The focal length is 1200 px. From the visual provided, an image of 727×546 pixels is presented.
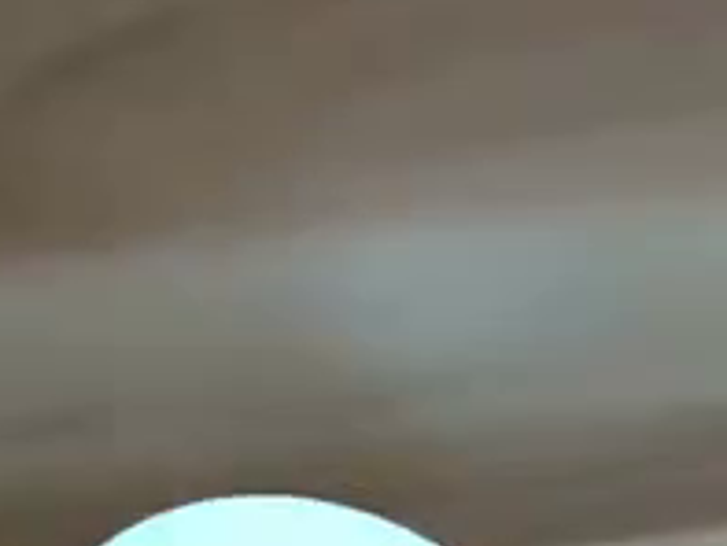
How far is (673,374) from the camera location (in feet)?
0.53

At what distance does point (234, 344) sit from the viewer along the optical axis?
14.2 centimetres

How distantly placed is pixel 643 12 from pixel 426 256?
4.0cm

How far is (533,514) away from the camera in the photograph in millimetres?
155

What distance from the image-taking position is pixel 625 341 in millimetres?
159

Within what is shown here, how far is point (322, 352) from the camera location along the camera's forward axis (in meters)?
0.15

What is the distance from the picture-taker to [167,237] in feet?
0.46

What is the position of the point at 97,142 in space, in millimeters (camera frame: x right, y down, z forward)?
(-31, -15, 136)

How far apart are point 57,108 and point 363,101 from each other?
36 millimetres

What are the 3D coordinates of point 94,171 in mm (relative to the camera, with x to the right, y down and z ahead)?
(-31, -12, 136)

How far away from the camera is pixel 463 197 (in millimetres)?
151

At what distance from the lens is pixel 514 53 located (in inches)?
6.01

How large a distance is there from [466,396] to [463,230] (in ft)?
0.07

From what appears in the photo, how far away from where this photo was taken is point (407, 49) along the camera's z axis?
148mm

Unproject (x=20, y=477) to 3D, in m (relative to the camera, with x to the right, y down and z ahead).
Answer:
(-0.040, 0.024, 0.134)

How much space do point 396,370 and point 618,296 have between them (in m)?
0.03

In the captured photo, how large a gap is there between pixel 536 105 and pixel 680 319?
0.03 m

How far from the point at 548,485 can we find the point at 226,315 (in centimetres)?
4.8
